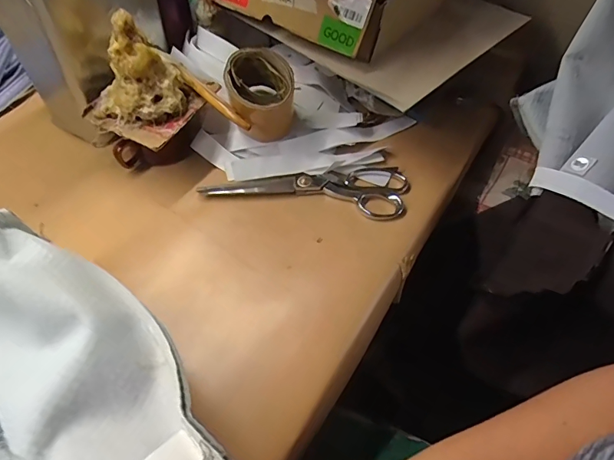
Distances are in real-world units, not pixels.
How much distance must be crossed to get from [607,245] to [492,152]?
0.24 m

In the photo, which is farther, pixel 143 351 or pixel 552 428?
pixel 143 351

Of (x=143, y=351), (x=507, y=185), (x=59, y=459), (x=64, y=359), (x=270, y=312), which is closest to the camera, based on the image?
(x=59, y=459)

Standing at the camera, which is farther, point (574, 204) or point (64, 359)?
point (574, 204)

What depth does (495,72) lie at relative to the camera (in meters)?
0.67

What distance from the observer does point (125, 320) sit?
322mm

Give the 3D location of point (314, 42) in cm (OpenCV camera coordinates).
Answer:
(0.9, -22.1, 50.7)

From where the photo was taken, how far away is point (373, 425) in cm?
47.8

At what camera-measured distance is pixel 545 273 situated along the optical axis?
0.44 meters

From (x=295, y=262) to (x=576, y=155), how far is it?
1.068 ft

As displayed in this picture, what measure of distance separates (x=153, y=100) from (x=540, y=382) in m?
0.55

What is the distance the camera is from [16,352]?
0.974 feet

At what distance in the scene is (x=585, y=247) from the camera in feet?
1.40

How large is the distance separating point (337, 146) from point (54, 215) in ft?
1.13

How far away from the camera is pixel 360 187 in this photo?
50.7cm

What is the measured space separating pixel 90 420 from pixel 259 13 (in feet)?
1.55

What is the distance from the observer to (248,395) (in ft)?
1.23

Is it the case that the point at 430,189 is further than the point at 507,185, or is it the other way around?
the point at 507,185

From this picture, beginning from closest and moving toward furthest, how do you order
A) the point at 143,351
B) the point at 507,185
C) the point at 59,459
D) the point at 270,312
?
1. the point at 59,459
2. the point at 143,351
3. the point at 270,312
4. the point at 507,185

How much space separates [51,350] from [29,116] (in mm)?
424

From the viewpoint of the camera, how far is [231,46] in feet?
1.88

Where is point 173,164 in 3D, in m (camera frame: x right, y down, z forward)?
(-0.169, -0.083, 0.541)

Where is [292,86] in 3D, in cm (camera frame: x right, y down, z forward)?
(-1.7, -16.6, 49.5)
